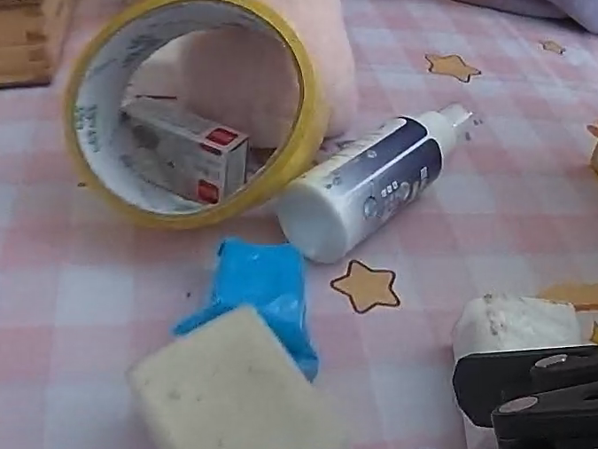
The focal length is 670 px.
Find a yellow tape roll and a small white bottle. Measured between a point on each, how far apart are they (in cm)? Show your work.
Yellow tape roll: at (100, 139), depth ~ 24.2 cm
Small white bottle: at (336, 204), depth ~ 22.1 cm
Gap across the image ~ 8.9 cm
Depth gap = 24.2 - 22.1 = 2.1 cm
Total distance = sqrt(gap across the image**2 + depth gap**2) = sqrt(8.9**2 + 2.1**2) = 9.1 cm
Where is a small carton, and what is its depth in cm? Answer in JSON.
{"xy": [193, 155], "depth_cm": 25.0}
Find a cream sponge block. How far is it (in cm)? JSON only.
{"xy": [252, 444], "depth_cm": 16.3}
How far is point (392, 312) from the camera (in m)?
0.229
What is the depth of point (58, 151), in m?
0.291
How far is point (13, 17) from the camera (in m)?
0.300
